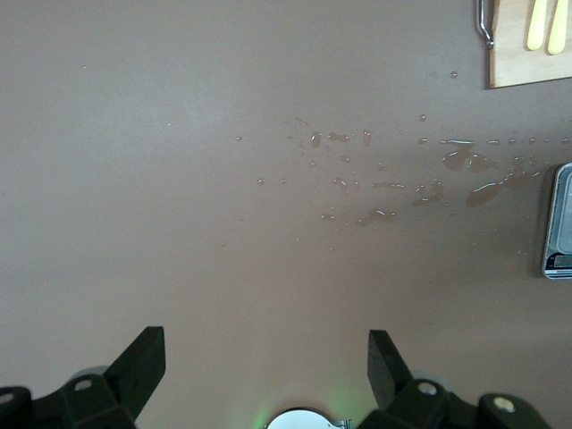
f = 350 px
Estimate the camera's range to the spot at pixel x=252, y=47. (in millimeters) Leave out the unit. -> 537
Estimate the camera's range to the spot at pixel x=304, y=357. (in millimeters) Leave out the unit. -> 678
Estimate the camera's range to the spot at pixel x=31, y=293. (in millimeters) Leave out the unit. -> 651
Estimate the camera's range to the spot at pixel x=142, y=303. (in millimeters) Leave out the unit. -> 653
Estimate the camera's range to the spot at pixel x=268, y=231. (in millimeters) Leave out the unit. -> 613
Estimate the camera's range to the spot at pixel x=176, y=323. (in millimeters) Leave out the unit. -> 663
